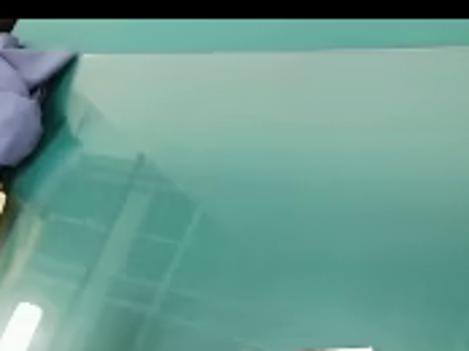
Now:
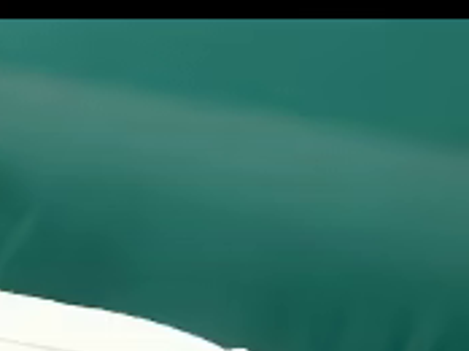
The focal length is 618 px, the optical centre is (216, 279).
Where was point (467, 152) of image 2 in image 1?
out of view
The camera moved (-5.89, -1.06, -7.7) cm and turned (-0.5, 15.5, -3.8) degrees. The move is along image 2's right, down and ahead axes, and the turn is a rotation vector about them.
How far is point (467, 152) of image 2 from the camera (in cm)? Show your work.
Match in image 1: out of view, so can't triangulate
Depth by eye ≈ 61.4 cm
